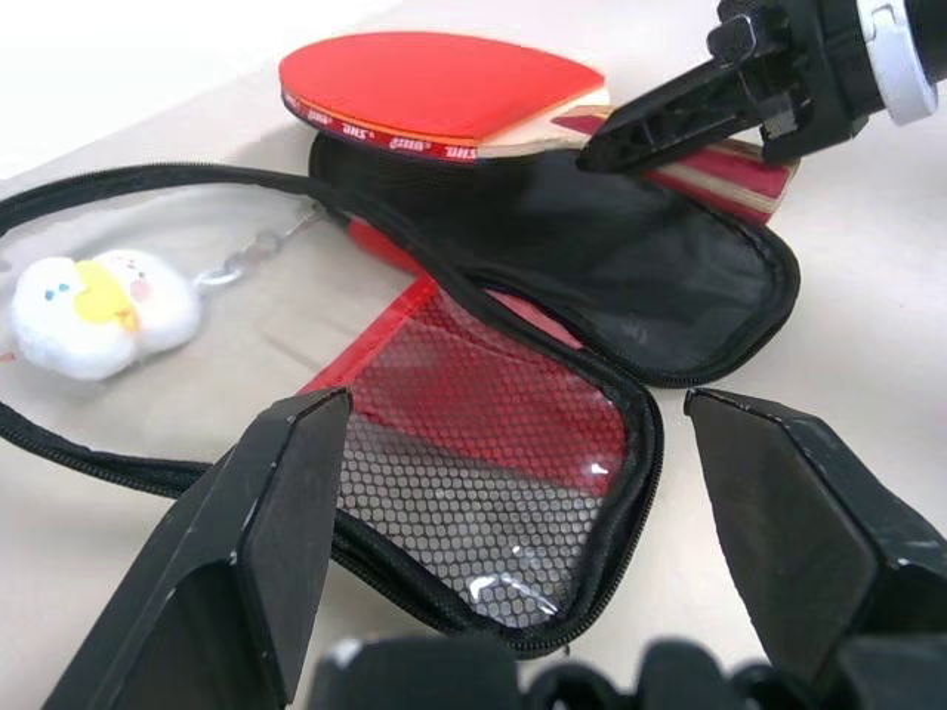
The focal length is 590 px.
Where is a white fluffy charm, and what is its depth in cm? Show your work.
Position in the image: (107, 311)
Endpoints: (100, 256), (113, 374)
Apparent size = √((113 - 100)² + (374 - 256)²) = 119 px
Physical size ≈ 4.5 cm
Depth = focal length · physical size / apparent size = 590 · 4.5 / 119 = 22.3 cm
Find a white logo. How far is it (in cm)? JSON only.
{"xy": [462, 154], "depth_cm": 24.4}
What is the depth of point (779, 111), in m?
0.194
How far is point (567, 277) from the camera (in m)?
0.259
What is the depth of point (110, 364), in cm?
21.2
